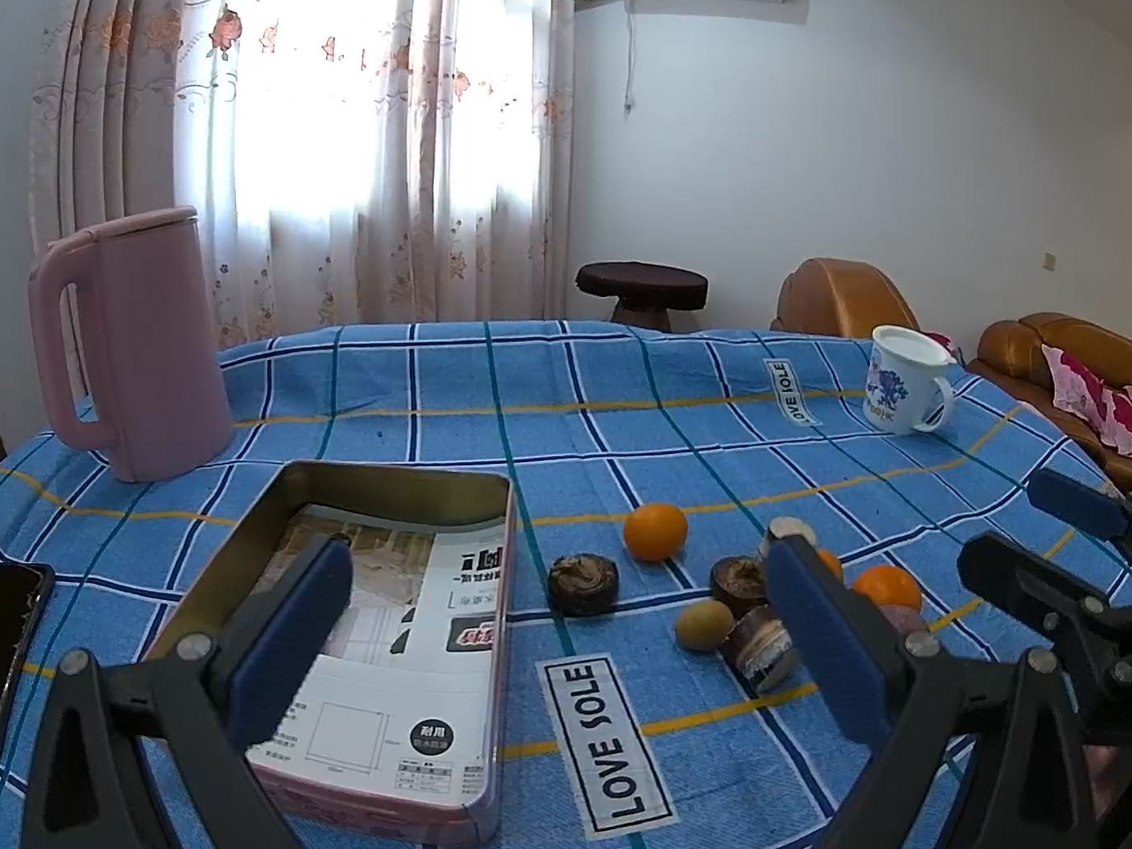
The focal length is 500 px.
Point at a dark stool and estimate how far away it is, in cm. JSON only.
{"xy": [645, 289], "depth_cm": 211.2}
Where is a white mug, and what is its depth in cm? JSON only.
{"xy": [904, 381], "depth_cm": 42.9}
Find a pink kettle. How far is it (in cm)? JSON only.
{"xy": [137, 274], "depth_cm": 26.9}
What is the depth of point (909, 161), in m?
1.880
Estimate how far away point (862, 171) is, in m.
2.003
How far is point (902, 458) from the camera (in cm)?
40.1
